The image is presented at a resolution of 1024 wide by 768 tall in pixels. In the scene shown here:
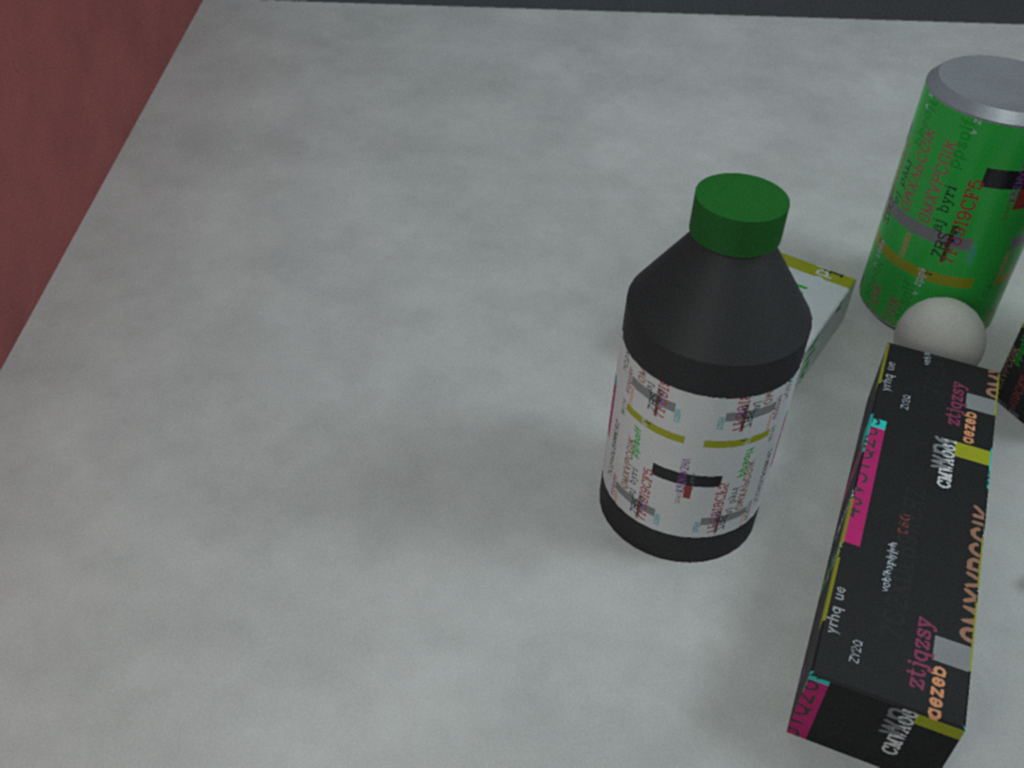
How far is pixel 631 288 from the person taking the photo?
357 millimetres

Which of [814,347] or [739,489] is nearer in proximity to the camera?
[739,489]

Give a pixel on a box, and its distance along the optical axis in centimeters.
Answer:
(904, 569), 35.2 centimeters

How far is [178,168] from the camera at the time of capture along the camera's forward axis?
60.3cm

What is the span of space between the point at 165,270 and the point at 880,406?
1.153ft

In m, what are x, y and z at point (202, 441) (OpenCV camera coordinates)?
(-0.131, 0.024, 0.435)

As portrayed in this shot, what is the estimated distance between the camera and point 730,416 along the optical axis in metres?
0.34

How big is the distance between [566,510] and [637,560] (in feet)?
0.12

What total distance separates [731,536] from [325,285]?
24.6cm

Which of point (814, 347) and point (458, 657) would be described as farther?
point (814, 347)

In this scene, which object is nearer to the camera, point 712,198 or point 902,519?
point 712,198

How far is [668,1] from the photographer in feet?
10.64

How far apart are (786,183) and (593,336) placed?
199 mm

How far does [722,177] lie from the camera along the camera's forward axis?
33.4cm

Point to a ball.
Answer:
(943, 330)

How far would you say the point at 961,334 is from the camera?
455mm

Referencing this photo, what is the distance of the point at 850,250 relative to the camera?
56.6cm

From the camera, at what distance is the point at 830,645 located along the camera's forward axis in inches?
12.89

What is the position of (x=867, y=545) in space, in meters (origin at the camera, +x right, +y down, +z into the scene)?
(0.124, 0.057, 0.359)
